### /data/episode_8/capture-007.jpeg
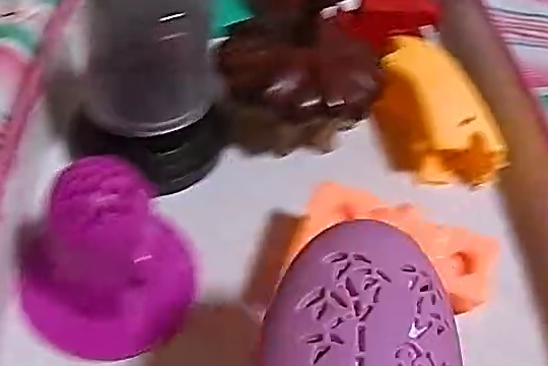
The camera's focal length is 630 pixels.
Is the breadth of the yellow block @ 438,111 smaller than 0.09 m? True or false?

True

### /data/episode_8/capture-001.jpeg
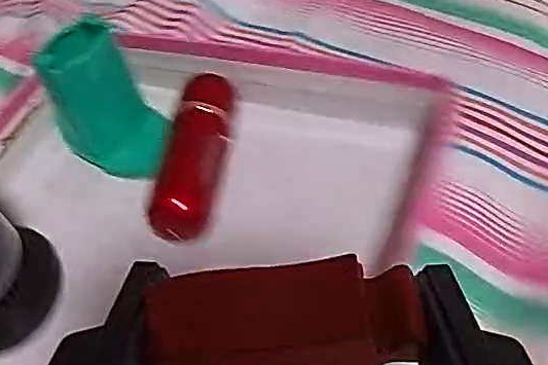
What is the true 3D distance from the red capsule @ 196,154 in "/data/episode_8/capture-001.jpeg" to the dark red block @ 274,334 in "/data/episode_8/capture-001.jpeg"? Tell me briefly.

Approximately 0.141 m.

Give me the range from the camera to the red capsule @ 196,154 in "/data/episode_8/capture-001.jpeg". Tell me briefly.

Approximately 0.233 m.

